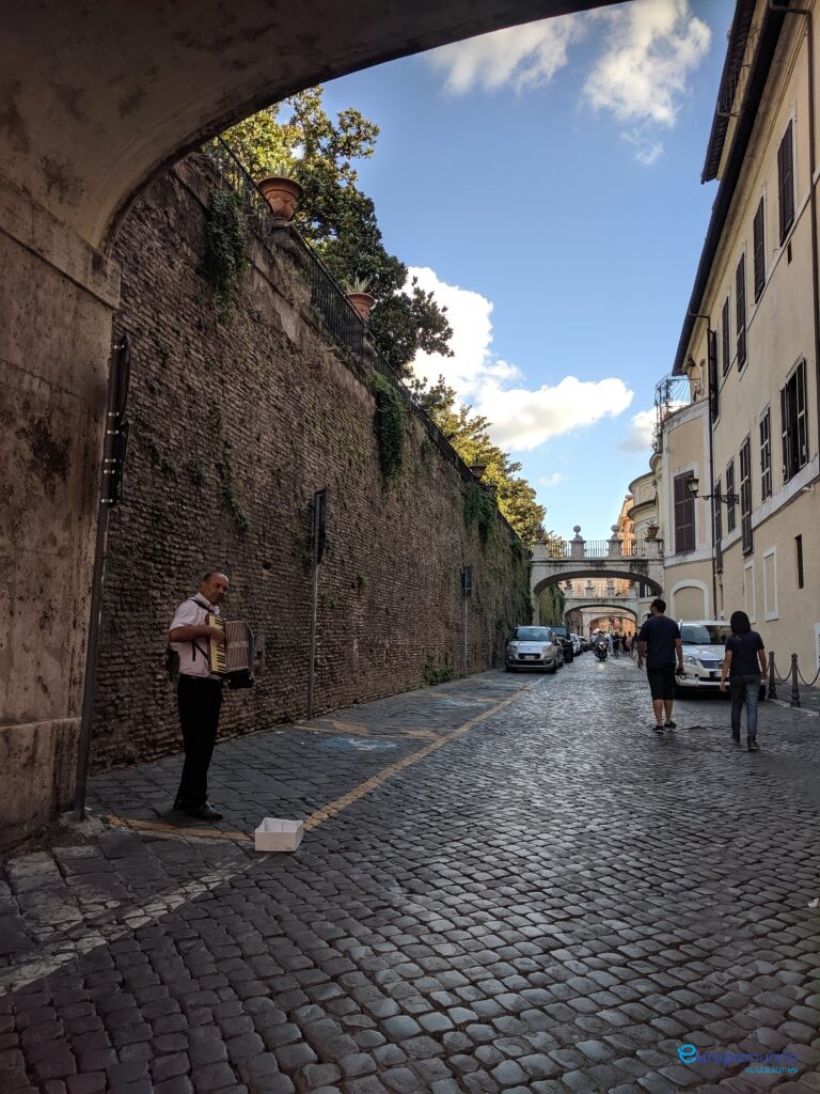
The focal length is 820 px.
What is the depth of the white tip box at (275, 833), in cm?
484.5
